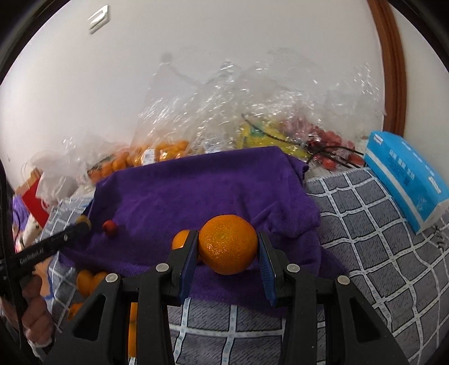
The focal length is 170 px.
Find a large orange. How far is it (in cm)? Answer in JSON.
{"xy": [228, 243], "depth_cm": 10.0}
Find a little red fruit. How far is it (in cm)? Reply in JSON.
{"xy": [109, 227], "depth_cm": 19.9}
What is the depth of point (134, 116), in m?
0.398
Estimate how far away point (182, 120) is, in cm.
34.2
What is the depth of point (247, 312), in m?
0.115
